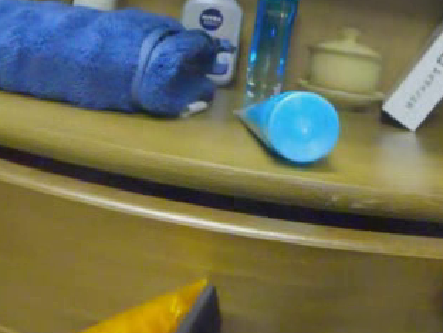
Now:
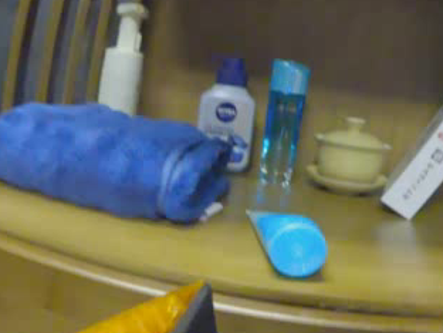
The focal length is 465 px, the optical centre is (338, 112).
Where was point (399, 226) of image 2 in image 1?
[402, 138]
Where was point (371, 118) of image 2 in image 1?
[367, 32]
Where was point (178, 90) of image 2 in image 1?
[160, 1]
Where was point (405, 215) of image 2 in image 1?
[408, 126]
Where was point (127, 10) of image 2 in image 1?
out of view
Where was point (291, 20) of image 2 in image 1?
out of view
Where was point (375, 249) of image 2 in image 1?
[382, 151]
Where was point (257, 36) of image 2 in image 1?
out of view
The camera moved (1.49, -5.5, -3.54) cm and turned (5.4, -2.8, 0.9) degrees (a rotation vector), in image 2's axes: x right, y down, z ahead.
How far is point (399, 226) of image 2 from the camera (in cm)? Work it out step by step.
In image 1: (402, 138)
Lens distortion: too large to triangulate
Depth ~ 36.4 cm
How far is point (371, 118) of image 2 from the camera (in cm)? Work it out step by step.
In image 1: (367, 32)
Lens distortion: too large to triangulate
Depth ~ 55.4 cm
